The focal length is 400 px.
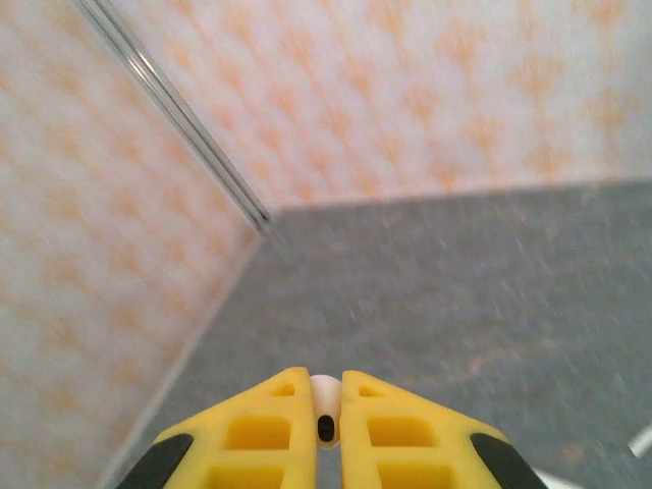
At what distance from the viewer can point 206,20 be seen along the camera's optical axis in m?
0.586

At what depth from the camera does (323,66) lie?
56.6 centimetres

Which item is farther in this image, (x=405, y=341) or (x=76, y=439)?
(x=76, y=439)

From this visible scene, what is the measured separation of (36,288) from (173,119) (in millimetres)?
359

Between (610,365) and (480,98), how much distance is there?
338 millimetres

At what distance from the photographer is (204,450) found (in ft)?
0.196

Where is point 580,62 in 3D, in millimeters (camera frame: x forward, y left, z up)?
(435, -276, 197)

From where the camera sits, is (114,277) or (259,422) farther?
(114,277)

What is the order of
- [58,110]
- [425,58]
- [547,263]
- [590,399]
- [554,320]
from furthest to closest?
[58,110] > [425,58] > [547,263] > [554,320] > [590,399]

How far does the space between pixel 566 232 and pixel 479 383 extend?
222 mm

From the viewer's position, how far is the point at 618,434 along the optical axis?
328 millimetres

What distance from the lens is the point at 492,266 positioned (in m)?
0.500

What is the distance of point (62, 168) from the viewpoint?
0.589 m

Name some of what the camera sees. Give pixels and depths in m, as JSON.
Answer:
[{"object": "tiny white earbud", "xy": [324, 392], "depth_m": 0.089}]

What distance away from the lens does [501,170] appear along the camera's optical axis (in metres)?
0.574

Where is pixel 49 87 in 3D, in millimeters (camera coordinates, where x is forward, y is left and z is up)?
(577, 411, 225)

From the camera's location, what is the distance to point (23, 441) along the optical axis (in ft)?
1.786

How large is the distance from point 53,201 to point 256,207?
1.247ft
